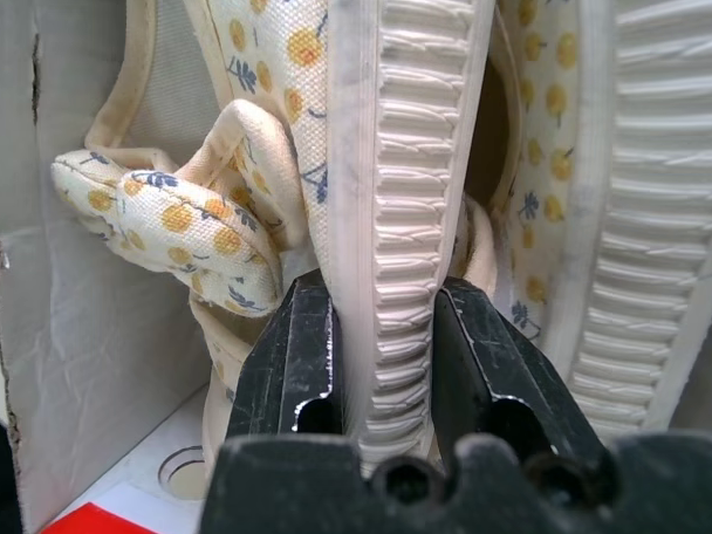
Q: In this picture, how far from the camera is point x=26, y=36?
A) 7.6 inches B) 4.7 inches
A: B) 4.7 inches
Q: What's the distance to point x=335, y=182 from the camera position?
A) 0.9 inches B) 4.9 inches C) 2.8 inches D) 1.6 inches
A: C) 2.8 inches
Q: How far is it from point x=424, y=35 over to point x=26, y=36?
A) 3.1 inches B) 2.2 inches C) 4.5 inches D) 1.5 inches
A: C) 4.5 inches
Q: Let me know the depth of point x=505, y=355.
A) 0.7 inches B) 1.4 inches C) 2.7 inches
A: C) 2.7 inches
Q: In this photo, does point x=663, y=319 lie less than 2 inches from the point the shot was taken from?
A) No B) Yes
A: A) No
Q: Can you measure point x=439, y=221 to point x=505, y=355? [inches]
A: 0.9 inches
